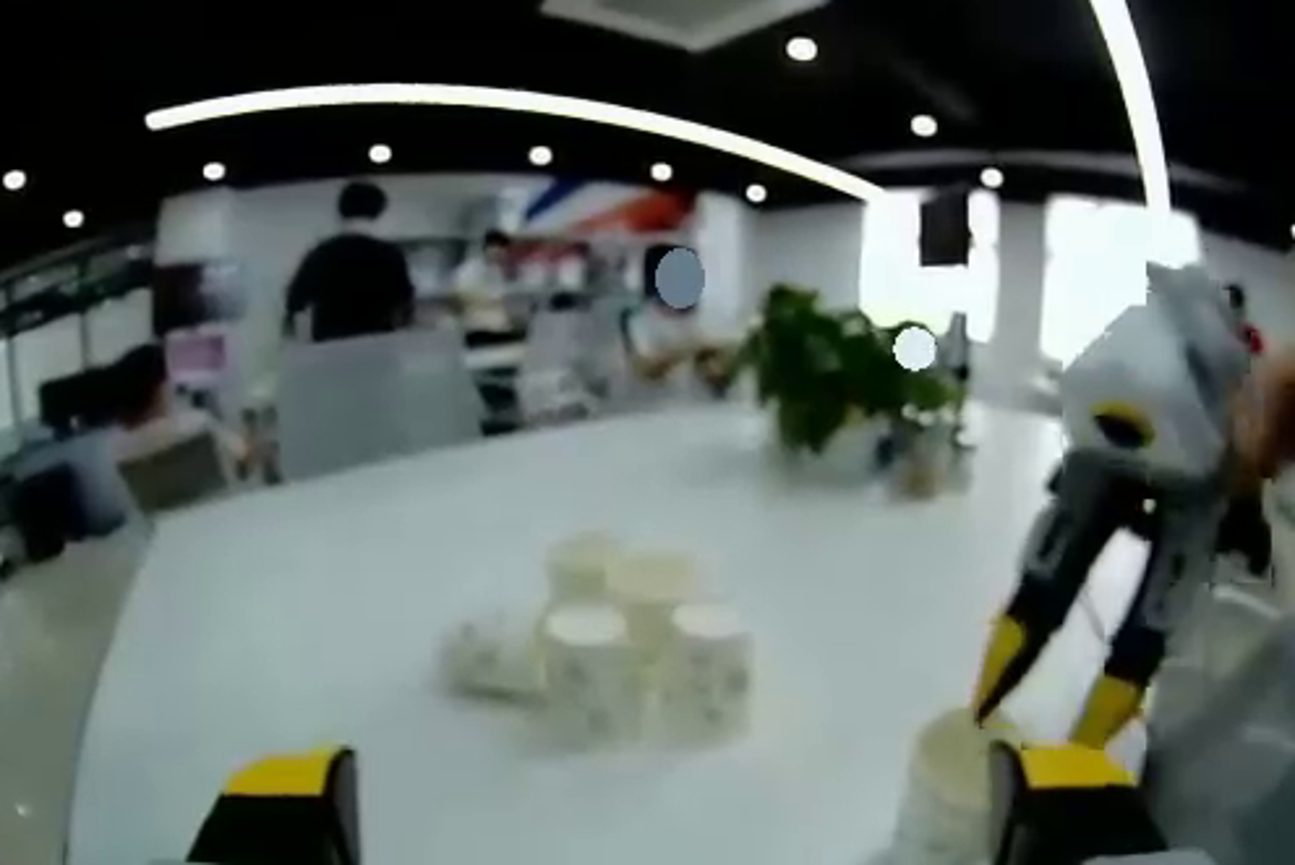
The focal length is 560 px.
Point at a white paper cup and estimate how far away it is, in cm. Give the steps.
Location: (593, 696)
Endpoints: (545, 675), (636, 670)
Size in pixels = sqrt((636 - 545)^2 + (675 - 670)^2) = 91 px
True size: about 5.9 cm
Depth = focal length * true size / size in pixels = 560 * 5.9 / 91 = 36.3 cm
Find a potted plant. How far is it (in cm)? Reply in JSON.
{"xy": [826, 369], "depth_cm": 75.7}
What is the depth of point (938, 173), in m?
4.06
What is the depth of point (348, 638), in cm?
45.3
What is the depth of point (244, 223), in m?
3.18
